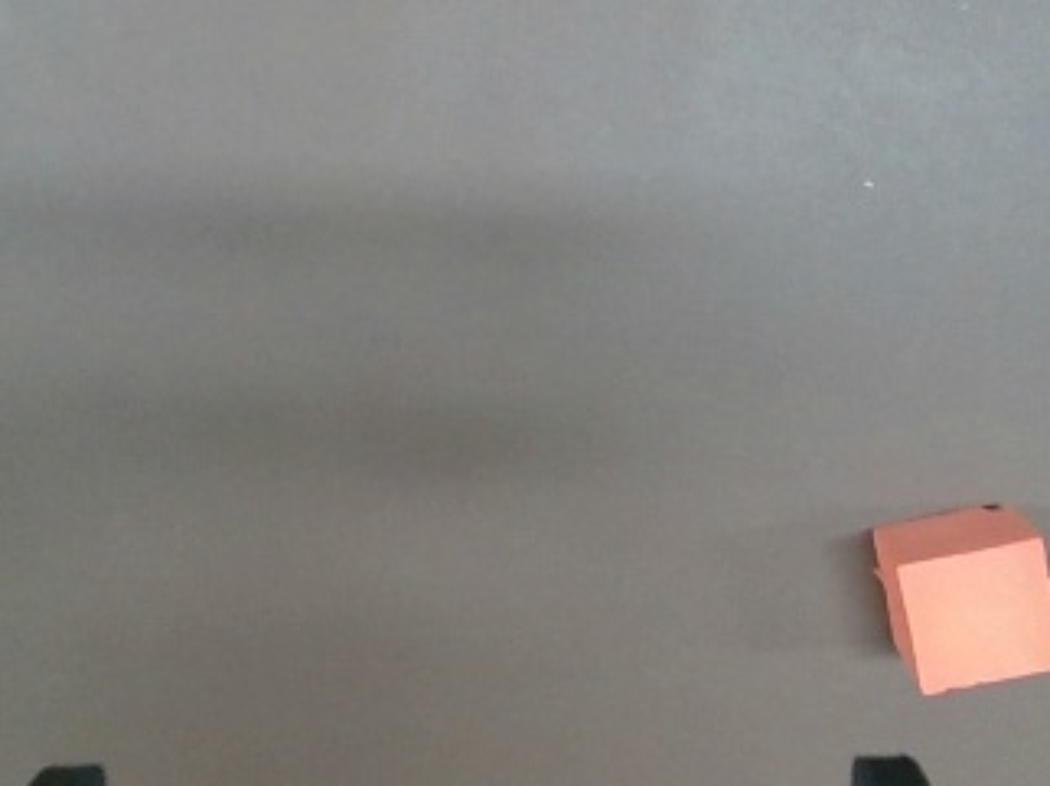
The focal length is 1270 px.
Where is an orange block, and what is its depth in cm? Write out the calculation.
Position in the image: (963, 575)
Edges: (953, 514), (984, 684)
Size in the image = sqrt((984 - 953)^2 + (684 - 514)^2) = 173 px
Actual size: about 7.4 cm
Distance = focal length * actual size / size in the image = 1270 * 7.4 / 173 = 54.3 cm
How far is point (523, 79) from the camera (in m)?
0.570
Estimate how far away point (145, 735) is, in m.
0.628
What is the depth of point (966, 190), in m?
0.562
